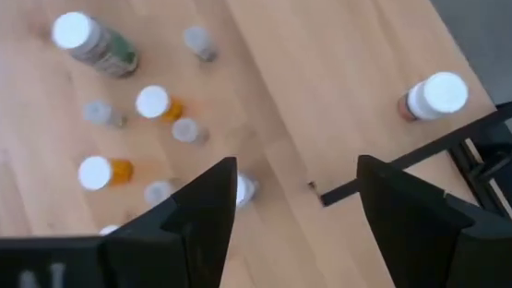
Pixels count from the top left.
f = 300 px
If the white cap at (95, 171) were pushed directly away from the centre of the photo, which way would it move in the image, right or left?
left
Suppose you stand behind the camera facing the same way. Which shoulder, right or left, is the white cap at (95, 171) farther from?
right
